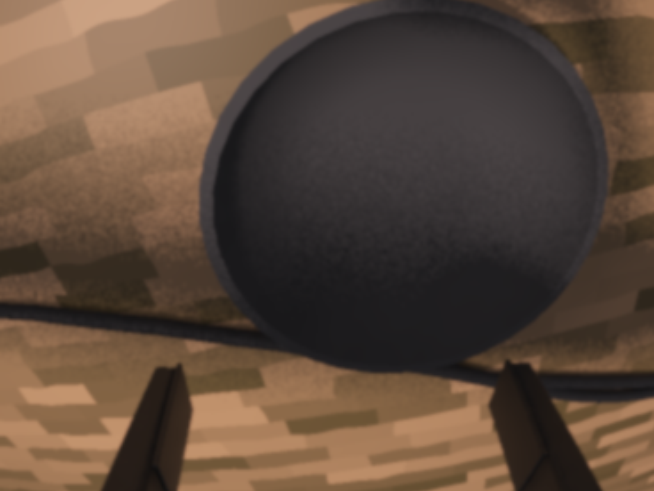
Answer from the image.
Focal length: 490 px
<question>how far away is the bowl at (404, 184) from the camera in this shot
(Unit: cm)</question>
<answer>12.4 cm</answer>
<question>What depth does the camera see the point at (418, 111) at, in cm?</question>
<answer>11.4 cm</answer>
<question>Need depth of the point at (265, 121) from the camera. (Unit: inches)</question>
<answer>4.1 in</answer>
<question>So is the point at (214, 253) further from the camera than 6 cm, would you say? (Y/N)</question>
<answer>Y</answer>
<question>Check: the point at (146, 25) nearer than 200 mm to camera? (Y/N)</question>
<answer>Y</answer>
